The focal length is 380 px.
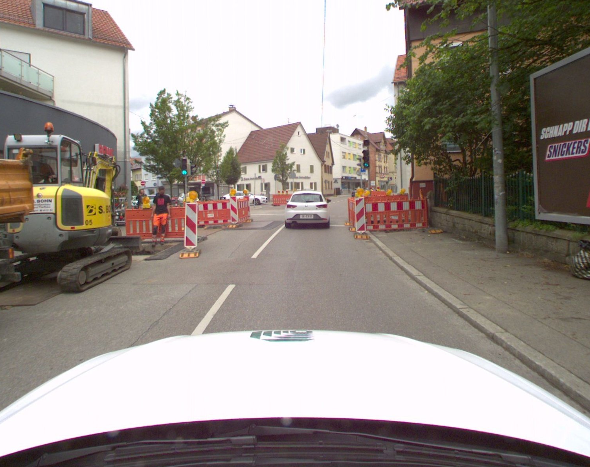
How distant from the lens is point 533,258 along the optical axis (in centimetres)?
775

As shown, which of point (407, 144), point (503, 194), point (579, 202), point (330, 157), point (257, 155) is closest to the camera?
point (579, 202)

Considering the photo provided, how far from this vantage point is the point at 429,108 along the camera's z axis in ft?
28.0

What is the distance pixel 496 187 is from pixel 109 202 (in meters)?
7.88

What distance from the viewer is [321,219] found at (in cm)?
1396

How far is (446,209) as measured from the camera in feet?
38.7

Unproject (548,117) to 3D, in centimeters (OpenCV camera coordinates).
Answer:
(459, -209, 699)

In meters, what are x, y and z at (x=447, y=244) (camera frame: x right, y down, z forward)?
(3.78, 0.23, 9.86)

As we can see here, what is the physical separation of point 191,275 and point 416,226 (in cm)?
806

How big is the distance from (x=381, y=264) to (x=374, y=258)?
1.89ft

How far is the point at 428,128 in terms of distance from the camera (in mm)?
8458

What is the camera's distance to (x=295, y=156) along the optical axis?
53.0 m

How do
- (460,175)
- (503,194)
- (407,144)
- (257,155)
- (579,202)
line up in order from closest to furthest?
(579,202) → (503,194) → (460,175) → (407,144) → (257,155)

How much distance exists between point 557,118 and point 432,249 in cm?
366

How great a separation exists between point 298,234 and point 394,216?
7.69 meters

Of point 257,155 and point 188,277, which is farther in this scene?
point 257,155

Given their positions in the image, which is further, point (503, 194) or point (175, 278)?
point (503, 194)

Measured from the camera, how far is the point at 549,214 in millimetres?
7282

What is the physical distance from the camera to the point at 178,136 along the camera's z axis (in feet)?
80.1

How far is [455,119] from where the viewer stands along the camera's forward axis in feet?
31.9

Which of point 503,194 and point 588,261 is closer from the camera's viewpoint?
point 588,261

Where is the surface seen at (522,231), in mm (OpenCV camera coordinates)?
(4638, -75, 8124)

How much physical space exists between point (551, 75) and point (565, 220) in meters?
2.56
